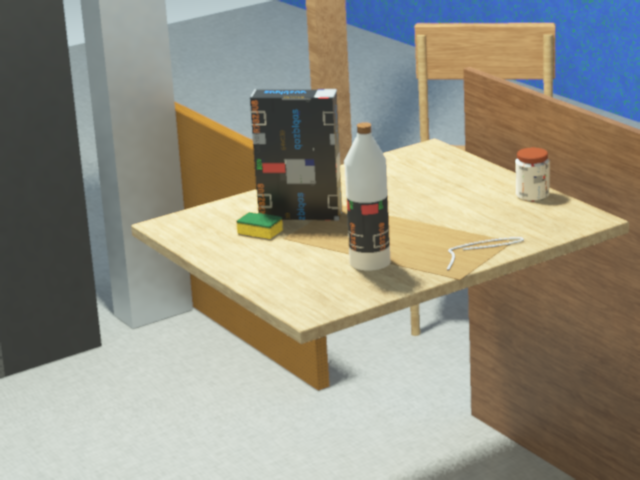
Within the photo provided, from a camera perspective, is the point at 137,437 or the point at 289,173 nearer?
the point at 289,173

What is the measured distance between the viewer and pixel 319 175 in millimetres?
4015

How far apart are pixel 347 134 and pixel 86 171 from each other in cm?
129.1

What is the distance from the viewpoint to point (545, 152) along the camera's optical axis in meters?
4.085

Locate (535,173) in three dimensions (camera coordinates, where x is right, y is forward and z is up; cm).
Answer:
(49.0, 406.7, 15.1)

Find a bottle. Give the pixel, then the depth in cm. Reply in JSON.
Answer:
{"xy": [367, 202], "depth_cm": 372.9}

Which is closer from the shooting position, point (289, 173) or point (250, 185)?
point (289, 173)

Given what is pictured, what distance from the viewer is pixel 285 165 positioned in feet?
13.184

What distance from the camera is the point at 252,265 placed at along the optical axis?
12.633 ft

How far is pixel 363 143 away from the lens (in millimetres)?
3703

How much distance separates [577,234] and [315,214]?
592 mm

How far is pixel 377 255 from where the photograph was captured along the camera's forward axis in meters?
3.780

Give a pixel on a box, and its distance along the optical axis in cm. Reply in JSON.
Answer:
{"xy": [297, 154], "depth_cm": 400.3}

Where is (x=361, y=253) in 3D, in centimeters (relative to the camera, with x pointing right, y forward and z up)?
(8.8, 377.9, -2.9)

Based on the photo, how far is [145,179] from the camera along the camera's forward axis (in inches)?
211.59

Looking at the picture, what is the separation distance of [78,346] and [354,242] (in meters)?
1.807

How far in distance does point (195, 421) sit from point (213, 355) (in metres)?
0.402

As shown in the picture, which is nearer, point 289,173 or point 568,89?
point 289,173

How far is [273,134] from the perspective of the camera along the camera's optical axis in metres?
3.993
